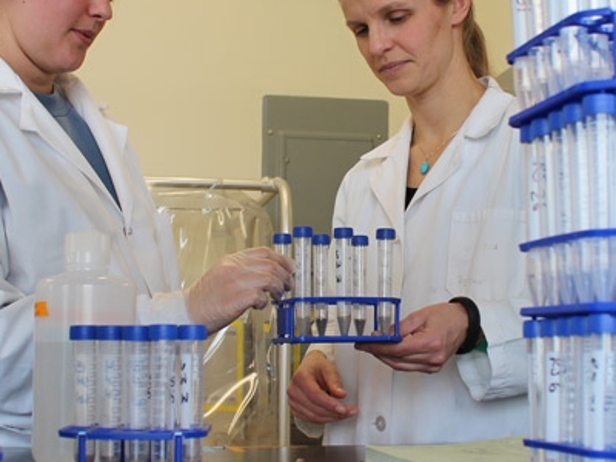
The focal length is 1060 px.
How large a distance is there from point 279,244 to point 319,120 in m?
1.88

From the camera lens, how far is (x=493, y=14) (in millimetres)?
3965

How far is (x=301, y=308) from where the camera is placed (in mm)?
1572

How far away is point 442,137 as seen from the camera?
221 cm

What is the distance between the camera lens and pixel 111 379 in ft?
3.17

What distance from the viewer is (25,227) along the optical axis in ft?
5.39

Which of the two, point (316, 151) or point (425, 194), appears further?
point (316, 151)

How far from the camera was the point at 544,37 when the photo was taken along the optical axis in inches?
32.8

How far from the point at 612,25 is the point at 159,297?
891 mm

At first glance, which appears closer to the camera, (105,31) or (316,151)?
(316,151)

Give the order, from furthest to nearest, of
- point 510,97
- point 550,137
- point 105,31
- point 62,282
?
point 105,31
point 510,97
point 62,282
point 550,137

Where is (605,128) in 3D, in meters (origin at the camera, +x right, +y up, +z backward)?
(0.22, 0.08, -0.77)

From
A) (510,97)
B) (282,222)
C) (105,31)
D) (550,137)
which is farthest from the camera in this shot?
(105,31)

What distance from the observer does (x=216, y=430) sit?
3.24m

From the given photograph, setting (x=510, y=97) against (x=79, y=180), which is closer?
(x=79, y=180)

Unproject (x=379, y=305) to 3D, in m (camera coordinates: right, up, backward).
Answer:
(0.11, -0.11, -1.59)

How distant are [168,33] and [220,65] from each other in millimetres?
263

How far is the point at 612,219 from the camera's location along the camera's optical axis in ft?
2.53

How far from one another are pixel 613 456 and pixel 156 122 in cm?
394

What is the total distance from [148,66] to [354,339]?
3.27m

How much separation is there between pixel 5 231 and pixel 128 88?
117 inches

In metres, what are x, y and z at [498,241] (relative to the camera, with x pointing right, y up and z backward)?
(0.35, -0.02, -1.92)

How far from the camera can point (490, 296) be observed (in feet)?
6.22
